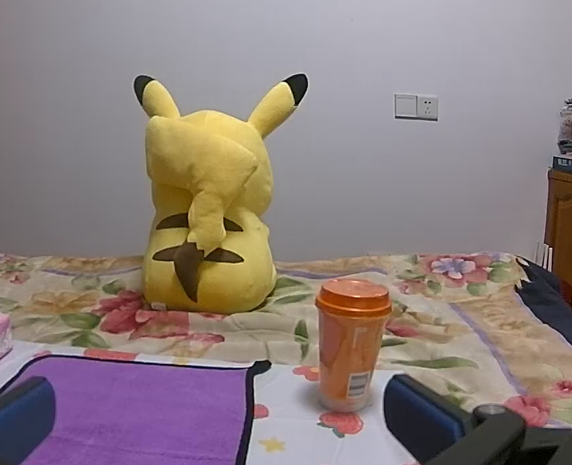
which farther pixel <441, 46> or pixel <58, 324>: Pixel <441, 46>
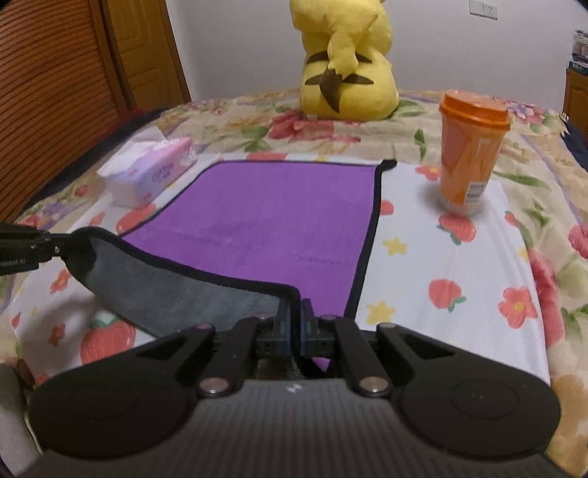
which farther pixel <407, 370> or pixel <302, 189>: Pixel <302, 189>
